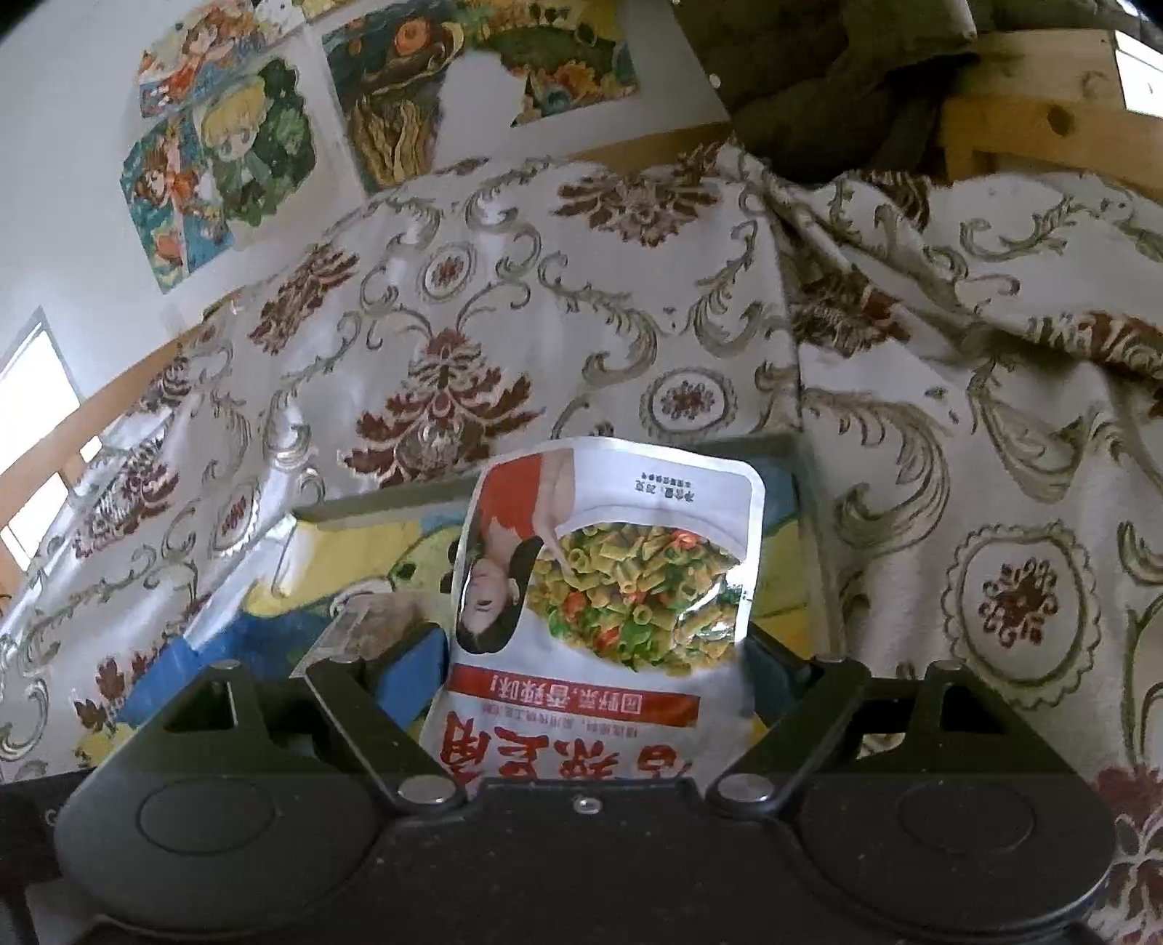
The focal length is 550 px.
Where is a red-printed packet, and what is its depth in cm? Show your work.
Location: (608, 563)
Edges: (453, 606), (747, 623)
Apparent size = sqrt((747 - 453)^2 + (623 - 606)^2) = 294 px
Physical size ≈ 7.3 cm
Distance from the camera = focal length * physical size / apparent size = 550 * 7.3 / 294 = 13.7 cm
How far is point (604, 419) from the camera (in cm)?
35.8
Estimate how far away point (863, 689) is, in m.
0.077
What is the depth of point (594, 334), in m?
0.423
